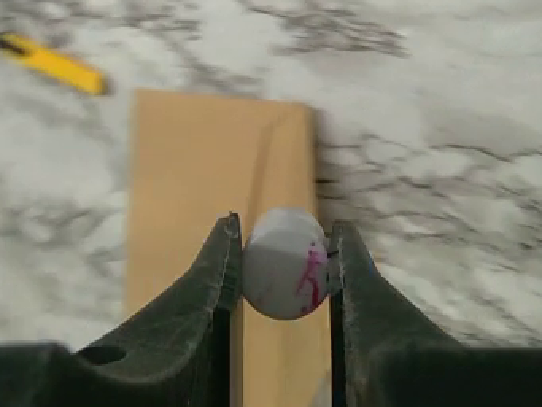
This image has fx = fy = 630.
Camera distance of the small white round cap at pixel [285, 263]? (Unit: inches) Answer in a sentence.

From where the picture was taken, the small white round cap at pixel [285, 263] is about 5.4 inches away.

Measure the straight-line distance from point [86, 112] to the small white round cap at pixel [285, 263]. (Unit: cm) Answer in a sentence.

The estimated distance from the small white round cap at pixel [285, 263] to point [86, 112] is 30.2 centimetres.

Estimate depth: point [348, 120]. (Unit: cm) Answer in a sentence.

The z-distance from the camera to point [348, 120] is 31.5 centimetres.

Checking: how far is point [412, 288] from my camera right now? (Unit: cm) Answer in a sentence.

In this image, the depth of point [412, 288] is roughly 30.9 centimetres.

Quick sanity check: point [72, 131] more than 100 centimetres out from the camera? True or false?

False

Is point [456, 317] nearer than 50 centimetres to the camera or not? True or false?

True

